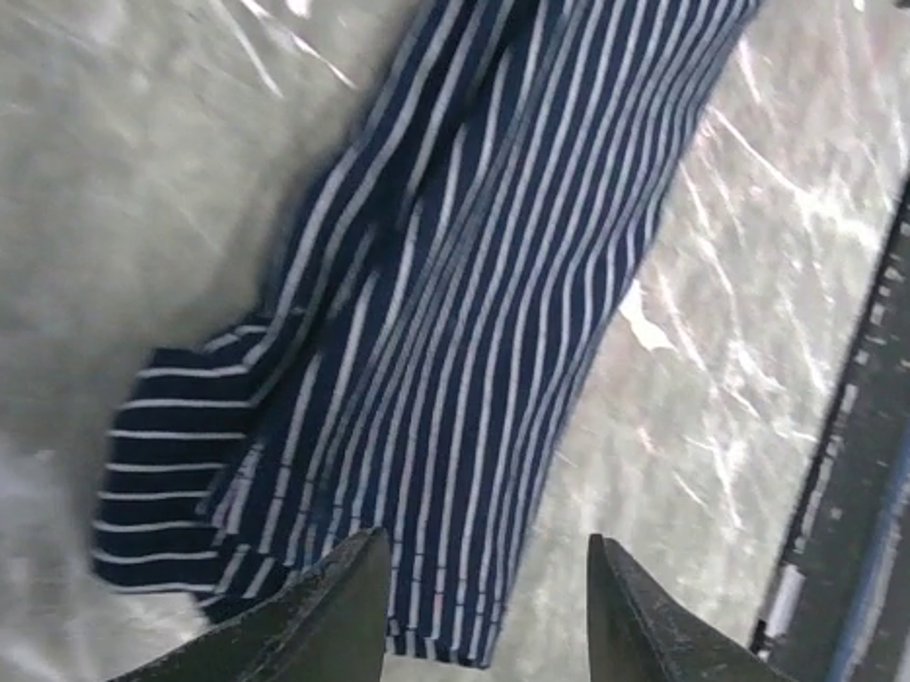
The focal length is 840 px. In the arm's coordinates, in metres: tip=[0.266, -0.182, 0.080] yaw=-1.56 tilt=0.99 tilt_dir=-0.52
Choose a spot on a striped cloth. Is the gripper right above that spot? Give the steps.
Striped cloth: at (367, 412)
Going straight down, the gripper lands at: (345, 514)
Error right in the image: about 0.006 m
Error up in the image: about 0.024 m
Image right, in the arm's axes = (cos(yaw), sin(yaw)) = (cos(-1.56), sin(-1.56)) = (0.011, -1.000)
Image up, in the arm's axes = (-sin(yaw), cos(yaw)) = (1.000, 0.011)
Move = error right * image right + error up * image up = 0.006 * (0.011, -1.000) + 0.024 * (1.000, 0.011) = (0.024, -0.006) m
Target = tip + move = (0.266, -0.182) + (0.024, -0.006) = (0.290, -0.188) m
Length of the move = sqrt(0.024^2 + (-0.006)^2) = 0.025 m
Lined up (within 0.02 m)? 0.025 >= 0.02, so no
